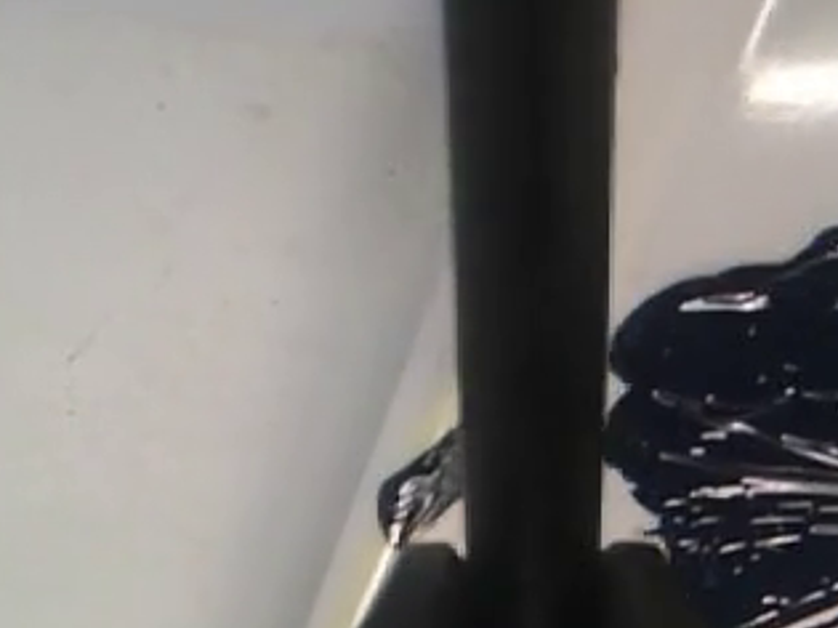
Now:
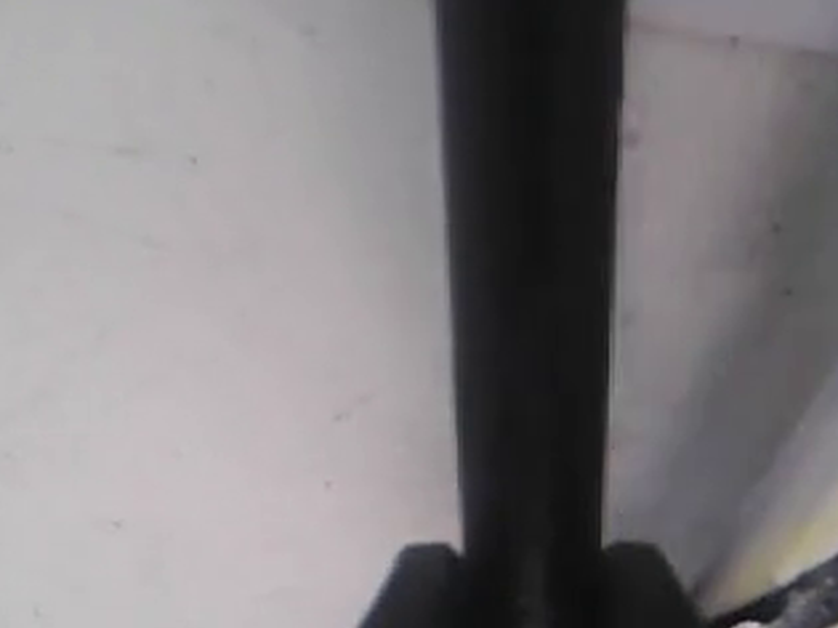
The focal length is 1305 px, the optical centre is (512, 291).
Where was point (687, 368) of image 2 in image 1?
[347, 286]
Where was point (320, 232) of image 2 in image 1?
[31, 211]
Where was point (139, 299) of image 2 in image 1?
out of view
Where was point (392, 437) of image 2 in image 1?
[122, 369]
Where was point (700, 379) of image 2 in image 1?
[358, 293]
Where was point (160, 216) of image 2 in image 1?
out of view
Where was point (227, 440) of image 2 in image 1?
out of view
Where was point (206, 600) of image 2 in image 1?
out of view
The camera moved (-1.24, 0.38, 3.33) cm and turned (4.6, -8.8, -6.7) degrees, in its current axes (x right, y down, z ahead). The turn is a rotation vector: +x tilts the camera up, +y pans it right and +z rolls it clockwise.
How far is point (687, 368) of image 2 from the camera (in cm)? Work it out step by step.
Match in image 1: (347, 286)
Lens distortion: small
With the camera's turn undone = (347, 286) rotated by (-4.6, 8.8, 6.7) degrees = (543, 383)
Disparity in x = 543 - 687 = -144 px
Pixels from centre = 543 - 512 = 31 px
Depth = (focal length × move right - pixels from centre × move ahead) / disparity = (1305 × (-1.24) - 31 × 3.33) / (-144) = (-1618.2 - 103.23) / (-144) = -1721.43 / (-144) = 12.0 cm
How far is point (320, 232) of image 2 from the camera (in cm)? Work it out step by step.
Match in image 1: (31, 211)
Lens distortion: small
With the camera's turn undone = (31, 211) rotated by (-4.6, 8.8, 6.7) degrees = (255, 275)
Disparity in x = 255 - 320 = -65 px
Pixels from centre = 255 - 512 = -257 px
Depth = (focal length × move right - pixels from centre × move ahead) / disparity = (1305 × (-1.24) - (-257) × 3.33) / (-65) = (-1618.2 - (-855.81)) / (-65) = -762.39 / (-65) = 11.7 cm
